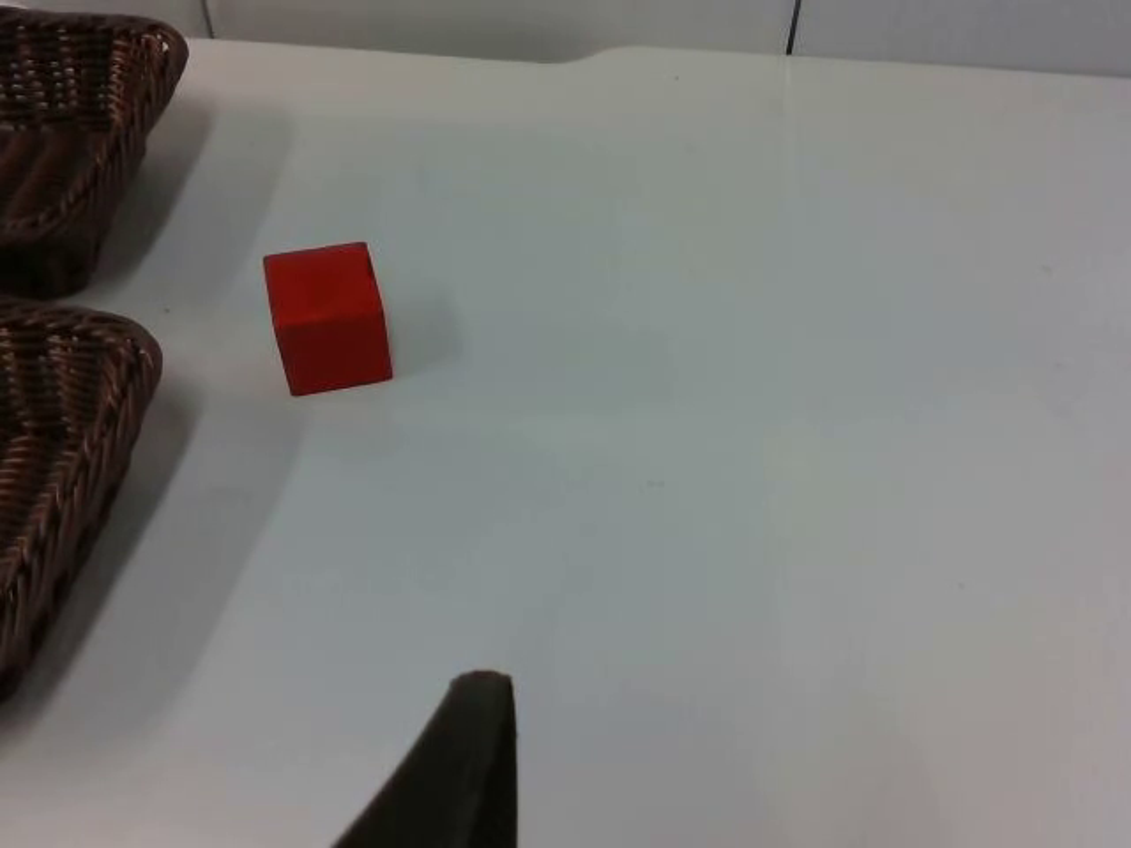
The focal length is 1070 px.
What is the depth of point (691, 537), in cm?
46.6
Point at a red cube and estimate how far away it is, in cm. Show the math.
Location: (327, 317)
Edge pixels: (315, 249), (340, 388)
Apparent size = sqrt((340 - 315)^2 + (388 - 249)^2) = 141 px
Physical size: about 6.6 cm
Depth = focal length * physical size / apparent size = 1070 * 6.6 / 141 = 50.1 cm
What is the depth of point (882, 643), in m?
0.433
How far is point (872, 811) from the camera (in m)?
0.389
